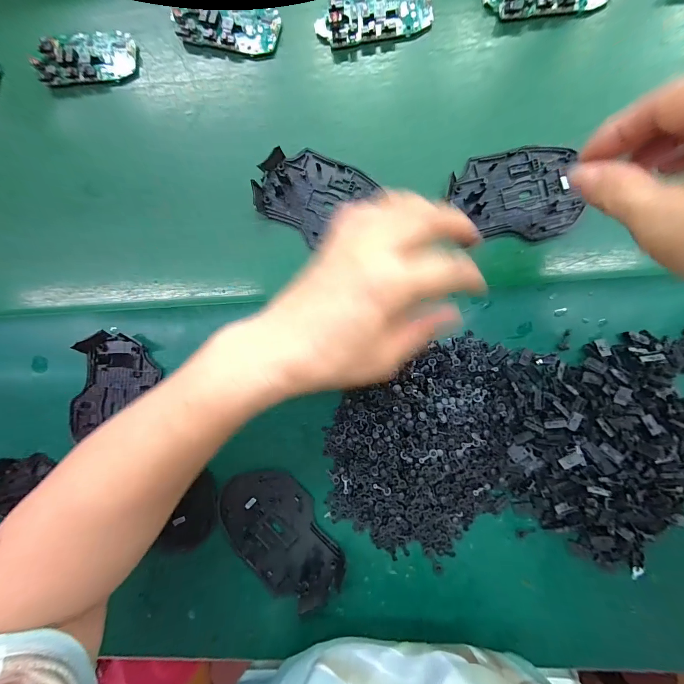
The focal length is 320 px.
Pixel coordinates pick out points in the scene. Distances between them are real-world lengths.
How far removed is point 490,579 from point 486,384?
15.7cm

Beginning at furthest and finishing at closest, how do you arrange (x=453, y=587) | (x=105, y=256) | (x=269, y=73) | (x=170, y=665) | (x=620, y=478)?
(x=105, y=256)
(x=170, y=665)
(x=269, y=73)
(x=453, y=587)
(x=620, y=478)

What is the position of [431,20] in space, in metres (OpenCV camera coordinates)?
(0.076, -0.275, 0.276)

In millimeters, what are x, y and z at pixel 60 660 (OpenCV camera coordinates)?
(-139, 157, 159)

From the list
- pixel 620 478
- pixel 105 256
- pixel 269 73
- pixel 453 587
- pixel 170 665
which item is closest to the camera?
pixel 620 478

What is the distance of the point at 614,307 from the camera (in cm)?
25.0

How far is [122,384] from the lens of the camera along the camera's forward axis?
0.275 metres

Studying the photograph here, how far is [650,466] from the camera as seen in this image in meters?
0.218

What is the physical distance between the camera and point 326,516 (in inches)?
10.39

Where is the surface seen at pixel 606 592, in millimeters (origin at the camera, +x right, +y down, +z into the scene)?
(204, 193, 249)

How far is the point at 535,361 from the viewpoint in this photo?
25.1cm

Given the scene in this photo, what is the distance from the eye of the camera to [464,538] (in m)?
0.255

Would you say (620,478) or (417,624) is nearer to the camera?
(620,478)

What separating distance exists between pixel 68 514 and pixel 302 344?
162 millimetres

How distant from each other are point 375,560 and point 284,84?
1.362 feet

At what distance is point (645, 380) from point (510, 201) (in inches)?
6.61

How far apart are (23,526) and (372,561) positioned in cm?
22.6

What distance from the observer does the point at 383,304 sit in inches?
6.24

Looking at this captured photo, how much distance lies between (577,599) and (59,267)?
1.180 metres

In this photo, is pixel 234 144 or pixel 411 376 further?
pixel 234 144

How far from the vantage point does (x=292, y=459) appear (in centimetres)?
26.5

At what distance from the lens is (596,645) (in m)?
0.253

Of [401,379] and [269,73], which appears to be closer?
[401,379]
